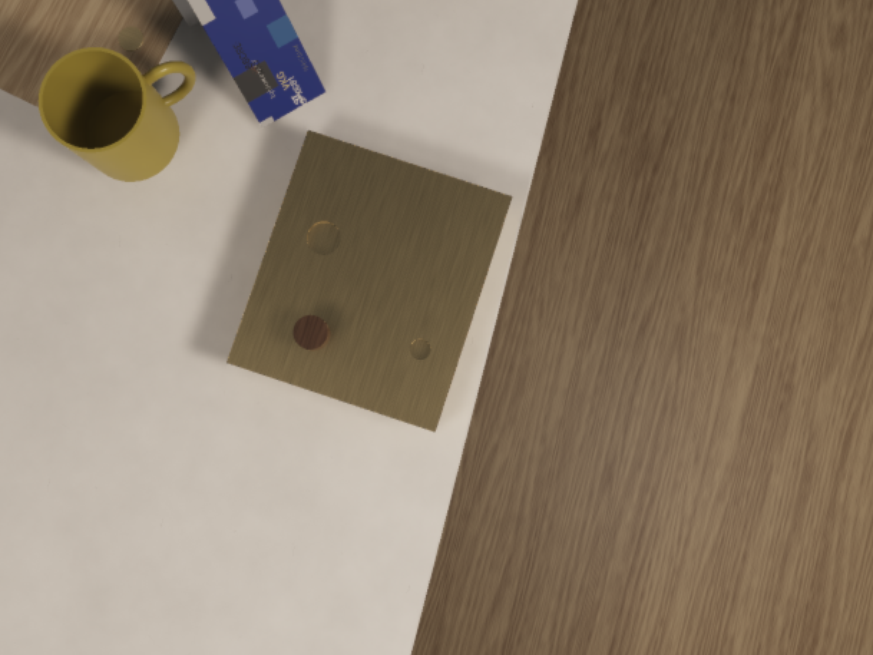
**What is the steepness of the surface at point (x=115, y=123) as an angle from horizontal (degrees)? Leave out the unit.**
0

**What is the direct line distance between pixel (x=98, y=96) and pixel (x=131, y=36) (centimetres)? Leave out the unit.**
7

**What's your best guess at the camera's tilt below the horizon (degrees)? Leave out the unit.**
86

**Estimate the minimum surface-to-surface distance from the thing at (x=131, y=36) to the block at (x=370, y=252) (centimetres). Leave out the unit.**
18

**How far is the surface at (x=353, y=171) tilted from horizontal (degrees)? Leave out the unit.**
0

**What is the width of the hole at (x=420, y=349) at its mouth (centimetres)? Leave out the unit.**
2

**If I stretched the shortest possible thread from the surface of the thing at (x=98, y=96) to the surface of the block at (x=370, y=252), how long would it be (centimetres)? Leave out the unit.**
11

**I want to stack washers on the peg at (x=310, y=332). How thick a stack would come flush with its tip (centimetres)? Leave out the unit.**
2

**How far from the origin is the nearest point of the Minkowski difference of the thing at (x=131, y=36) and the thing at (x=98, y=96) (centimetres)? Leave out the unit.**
3

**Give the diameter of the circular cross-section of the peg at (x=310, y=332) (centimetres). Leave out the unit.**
3

